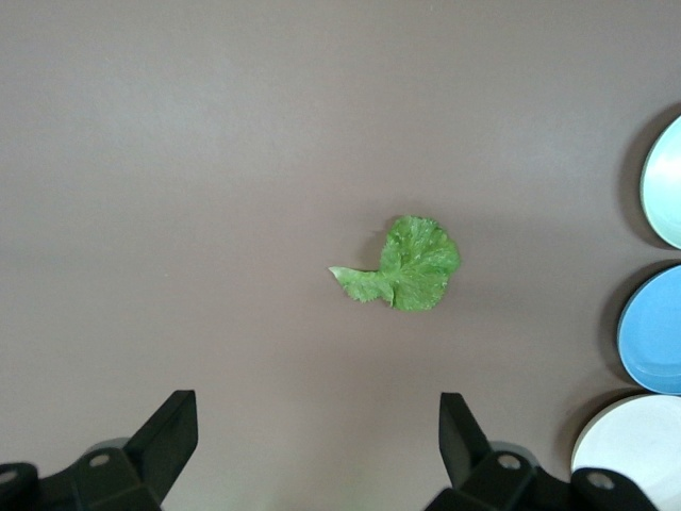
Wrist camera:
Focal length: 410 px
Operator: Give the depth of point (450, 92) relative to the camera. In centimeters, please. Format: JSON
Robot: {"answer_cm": 51.3}
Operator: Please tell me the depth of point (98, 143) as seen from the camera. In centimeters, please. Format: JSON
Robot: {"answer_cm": 51.0}
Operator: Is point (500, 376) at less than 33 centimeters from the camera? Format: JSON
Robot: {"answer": false}
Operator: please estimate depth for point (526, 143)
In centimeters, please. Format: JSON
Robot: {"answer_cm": 53.0}
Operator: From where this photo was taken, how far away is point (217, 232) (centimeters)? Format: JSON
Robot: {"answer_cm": 54.1}
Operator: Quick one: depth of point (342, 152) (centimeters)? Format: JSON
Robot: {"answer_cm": 52.5}
